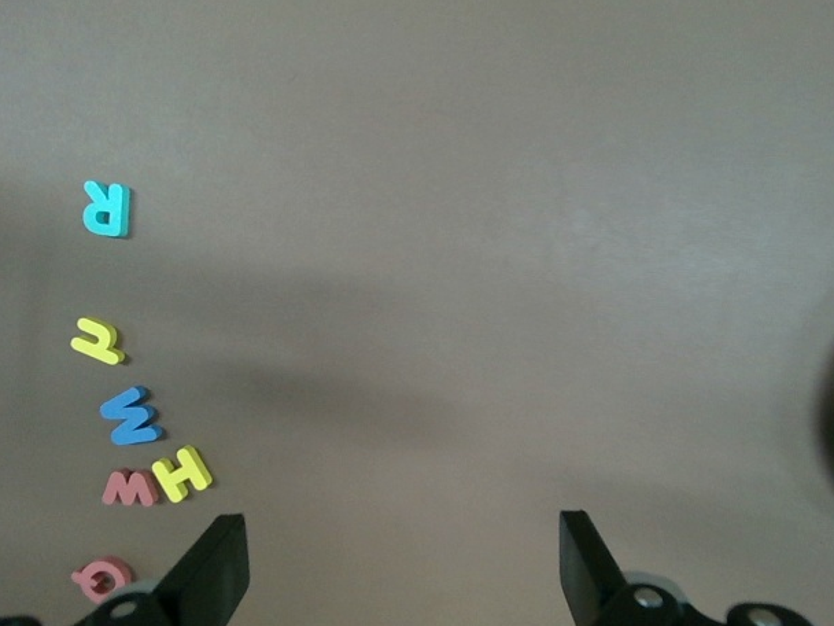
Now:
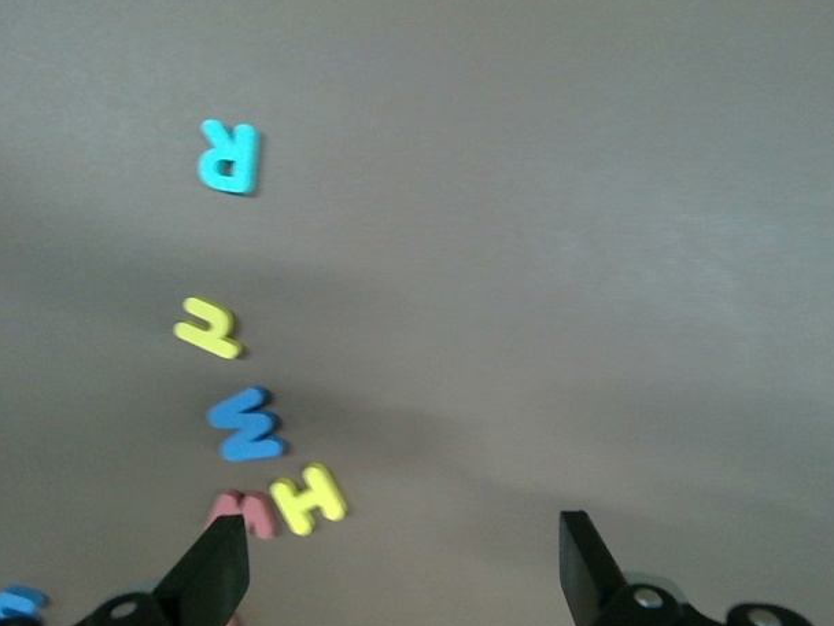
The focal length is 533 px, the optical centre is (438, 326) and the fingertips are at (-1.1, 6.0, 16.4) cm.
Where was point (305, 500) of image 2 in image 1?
[177, 474]
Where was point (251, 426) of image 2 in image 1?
[134, 417]
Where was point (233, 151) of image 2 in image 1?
[108, 205]
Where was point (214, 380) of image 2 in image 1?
[102, 382]
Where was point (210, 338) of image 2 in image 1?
[98, 349]
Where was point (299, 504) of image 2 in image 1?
[173, 478]
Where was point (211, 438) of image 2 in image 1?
[103, 427]
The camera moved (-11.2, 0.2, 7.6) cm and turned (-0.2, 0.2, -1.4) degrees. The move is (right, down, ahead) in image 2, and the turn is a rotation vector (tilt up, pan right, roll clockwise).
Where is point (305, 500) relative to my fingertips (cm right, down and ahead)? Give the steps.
In image 1: (177, 474)
Lens distortion: small
With the camera's turn undone = (177, 474) rotated by (0.2, -0.2, 1.4) degrees = (171, 466)
Disparity in x = 171 - 305 = -134 px
Pixels from centre = 171 - 438 = -267 px
Depth = (focal length · move right - pixels from centre · move ahead) / disparity = (533 · (-11.2) - (-267) · 7.6) / (-134) = (-5969.6 - (-2029.2)) / (-134) = -3940.4 / (-134) = 29.4 cm
Right of the camera = (x - centre x) · depth / focal length = (305 - 438) · 29.4 / 533 = -7.3 cm
Down from the camera = (y - centre y) · depth / focal length = (500 - 326) · 29.4 / 533 = 9.6 cm
From the fingertips = (right, down, depth) - fingertips = (-7.3, 9.6, 29.4) - (-1.1, 6.0, 16.4) = (-6.2, 3.6, 13.0) cm
Is that point where the fingertips would close? no
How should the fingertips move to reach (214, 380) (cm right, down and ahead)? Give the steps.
In image 1: (102, 382)
Lens distortion: small
With the camera's turn undone = (102, 382) rotated by (0.2, -0.2, 1.4) degrees = (98, 372)
Disparity in x = 98 - 214 = -116 px
Pixels from centre = 98 - 438 = -340 px
Depth = (focal length · move right - pixels from centre · move ahead) / disparity = (533 · (-11.2) - (-340) · 7.6) / (-116) = (-5969.6 - (-2584)) / (-116) = -3385.6 / (-116) = 29.2 cm
Right of the camera = (x - centre x) · depth / focal length = (214 - 438) · 29.2 / 533 = -12.3 cm
Down from the camera = (y - centre y) · depth / focal length = (380 - 326) · 29.2 / 533 = 3.0 cm
From the fingertips = (right, down, depth) - fingertips = (-12.3, 3.0, 29.2) - (-1.1, 6.0, 16.4) = (-11.2, -3.0, 12.8) cm
Is that point where the fingertips would close? no
